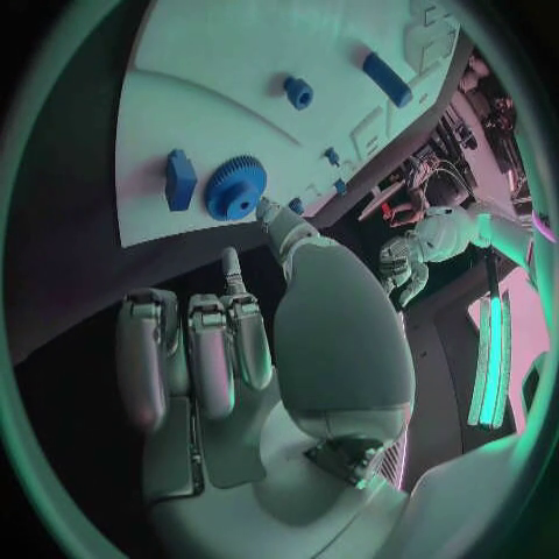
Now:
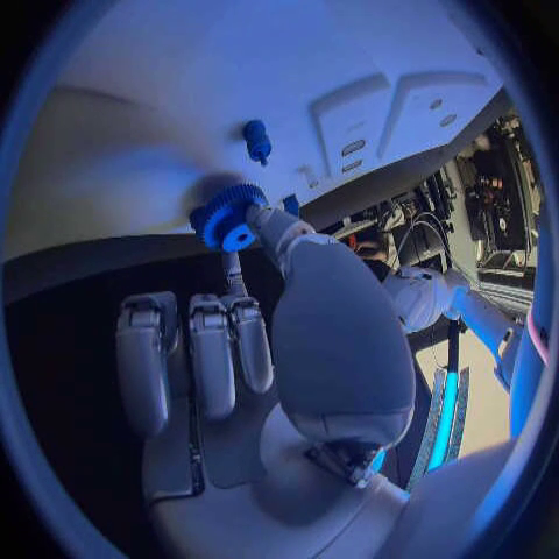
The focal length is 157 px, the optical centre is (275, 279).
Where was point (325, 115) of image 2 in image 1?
[357, 136]
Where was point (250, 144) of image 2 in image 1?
[331, 160]
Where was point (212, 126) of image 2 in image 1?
[315, 154]
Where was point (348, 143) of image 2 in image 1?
[368, 141]
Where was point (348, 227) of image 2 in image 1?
[379, 196]
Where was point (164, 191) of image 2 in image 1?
[285, 189]
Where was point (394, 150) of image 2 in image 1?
[396, 130]
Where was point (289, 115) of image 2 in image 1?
[342, 141]
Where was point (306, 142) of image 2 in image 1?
[348, 149]
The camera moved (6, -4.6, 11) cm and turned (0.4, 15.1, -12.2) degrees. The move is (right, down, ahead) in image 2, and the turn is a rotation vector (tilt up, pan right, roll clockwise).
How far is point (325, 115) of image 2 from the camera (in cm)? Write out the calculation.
Match in image 1: (357, 136)
Lens distortion: too large to triangulate
Estimated depth ≈ 7.4 cm
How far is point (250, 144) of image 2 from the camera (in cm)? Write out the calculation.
Match in image 1: (331, 160)
Lens distortion: too large to triangulate
Estimated depth ≈ 7.5 cm
